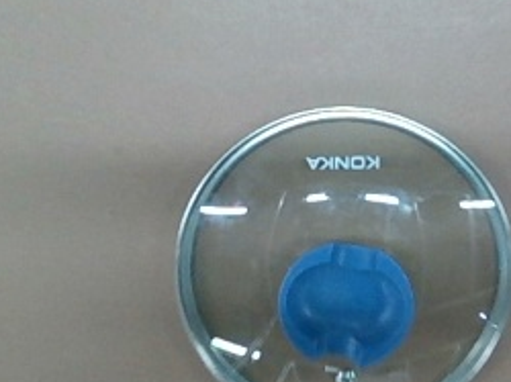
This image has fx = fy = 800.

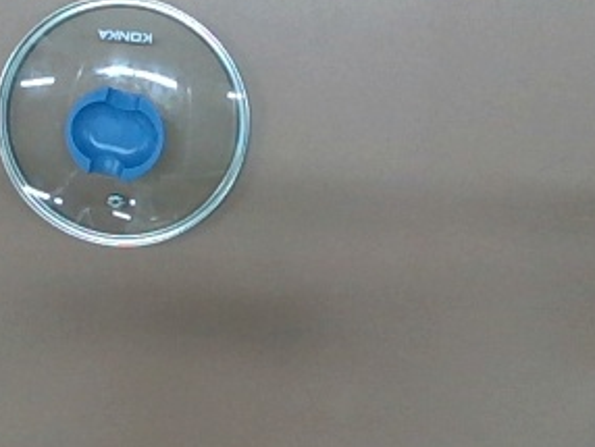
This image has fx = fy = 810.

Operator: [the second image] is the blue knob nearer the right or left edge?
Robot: left
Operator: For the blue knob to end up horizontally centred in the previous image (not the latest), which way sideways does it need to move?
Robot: left
